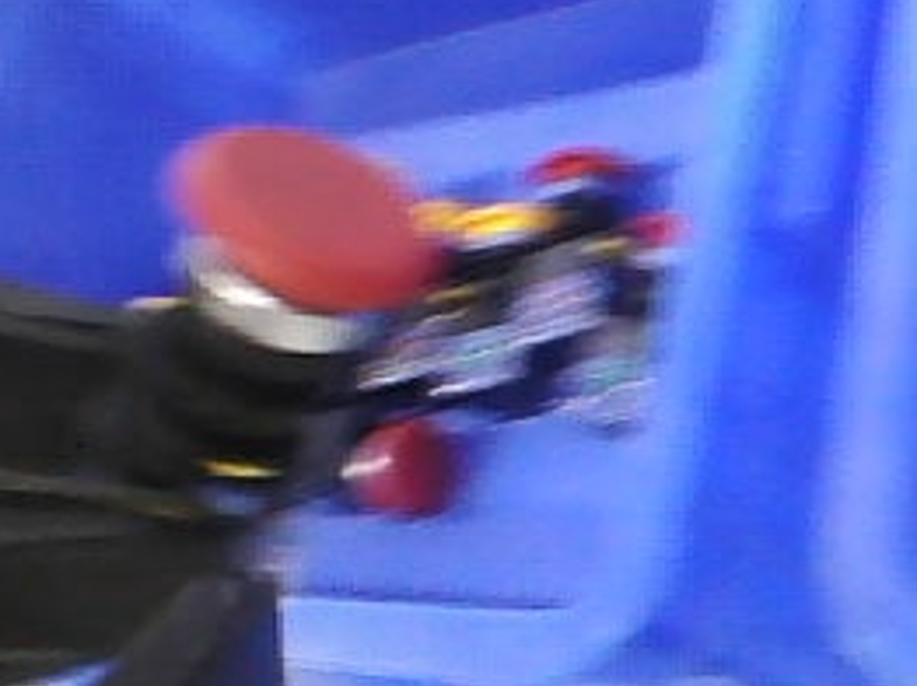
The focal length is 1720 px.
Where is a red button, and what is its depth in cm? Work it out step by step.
Position in the image: (299, 211)
Edge pixels: (175, 154), (432, 282)
Apparent span = sqrt((432 - 175)**2 + (282 - 154)**2) = 287 px
Actual span ~ 3.9 cm
Distance from the camera = focal length * actual span / apparent span = 1720 * 3.9 / 287 = 23.4 cm
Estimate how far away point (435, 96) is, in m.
0.749
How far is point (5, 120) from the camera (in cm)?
70.3
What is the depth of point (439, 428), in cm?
64.3
